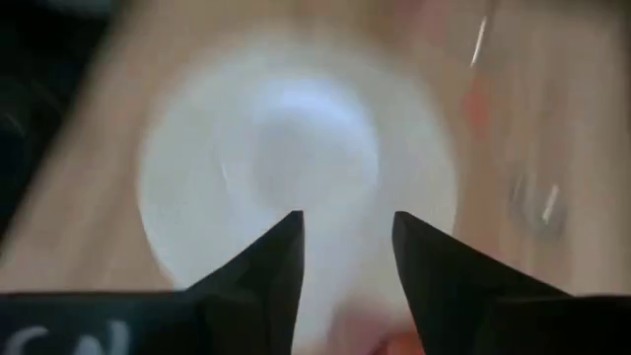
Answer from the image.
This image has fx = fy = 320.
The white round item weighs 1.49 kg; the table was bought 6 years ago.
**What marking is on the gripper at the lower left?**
Pale, partly visible lettering

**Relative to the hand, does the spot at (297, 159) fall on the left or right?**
left

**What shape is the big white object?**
The big white object is round.

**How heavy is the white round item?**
It weighs 1.49 kg.

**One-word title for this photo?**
Plate

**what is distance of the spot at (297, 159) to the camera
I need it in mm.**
394

